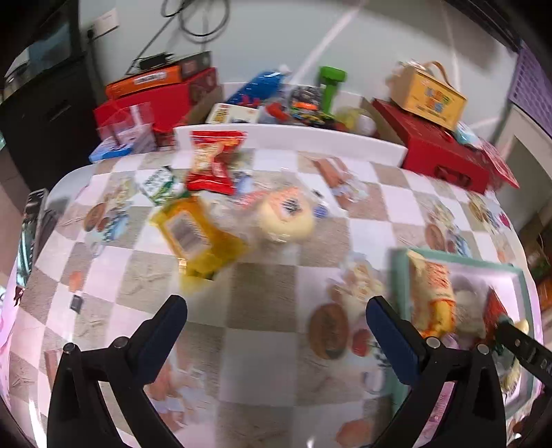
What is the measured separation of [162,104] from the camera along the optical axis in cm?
35.7

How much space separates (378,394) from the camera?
134 millimetres

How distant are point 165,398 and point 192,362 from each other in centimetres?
4.7

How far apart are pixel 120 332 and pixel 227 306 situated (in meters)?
0.118

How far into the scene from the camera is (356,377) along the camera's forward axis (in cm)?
14.5

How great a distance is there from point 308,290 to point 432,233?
0.668ft

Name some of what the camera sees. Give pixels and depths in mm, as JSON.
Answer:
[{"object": "small green pack", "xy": [159, 183], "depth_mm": 231}, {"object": "round bun", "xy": [289, 220], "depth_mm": 186}, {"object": "red bag", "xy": [214, 162], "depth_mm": 219}, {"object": "table", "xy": [269, 286], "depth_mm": 195}, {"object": "yellow pack", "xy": [197, 234], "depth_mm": 166}]

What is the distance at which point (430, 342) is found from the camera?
0.201ft

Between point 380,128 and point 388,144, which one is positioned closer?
point 388,144

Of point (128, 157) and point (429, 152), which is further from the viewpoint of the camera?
point (429, 152)

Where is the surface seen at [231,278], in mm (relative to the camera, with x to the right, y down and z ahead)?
(-42, 40, 197)

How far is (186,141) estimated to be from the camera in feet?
1.052

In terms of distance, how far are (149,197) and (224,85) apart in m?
0.471

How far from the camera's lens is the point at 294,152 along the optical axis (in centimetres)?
30.3

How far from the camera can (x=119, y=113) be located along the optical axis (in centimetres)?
34.3

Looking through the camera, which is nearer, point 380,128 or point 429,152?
point 429,152

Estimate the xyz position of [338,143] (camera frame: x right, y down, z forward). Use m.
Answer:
(0.103, -0.152, 0.311)

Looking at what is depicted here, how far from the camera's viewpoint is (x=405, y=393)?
11.3 centimetres
